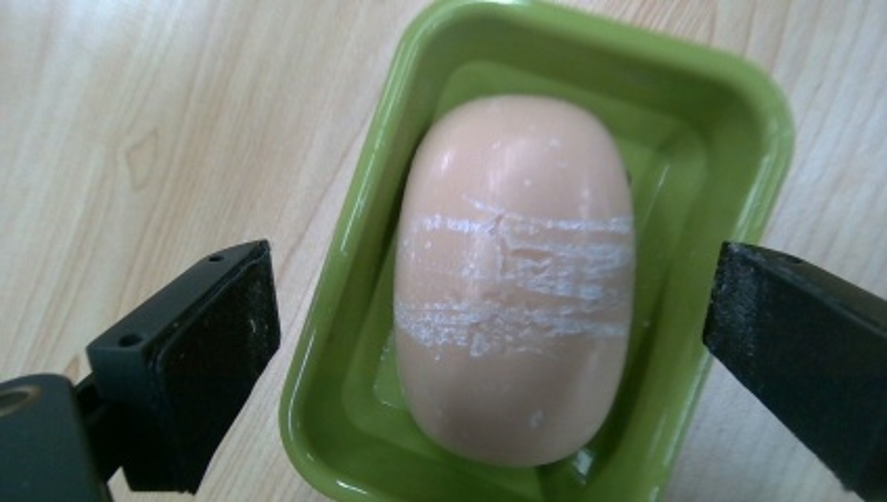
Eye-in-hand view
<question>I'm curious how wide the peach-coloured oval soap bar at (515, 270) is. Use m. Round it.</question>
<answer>Best guess: 0.05 metres.</answer>
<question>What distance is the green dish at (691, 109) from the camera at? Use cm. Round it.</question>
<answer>11 centimetres from the camera.</answer>
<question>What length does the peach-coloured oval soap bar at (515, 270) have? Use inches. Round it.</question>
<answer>3 inches end to end.</answer>
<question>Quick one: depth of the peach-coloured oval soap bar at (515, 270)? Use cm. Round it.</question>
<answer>Roughly 10 centimetres from the viewpoint.</answer>
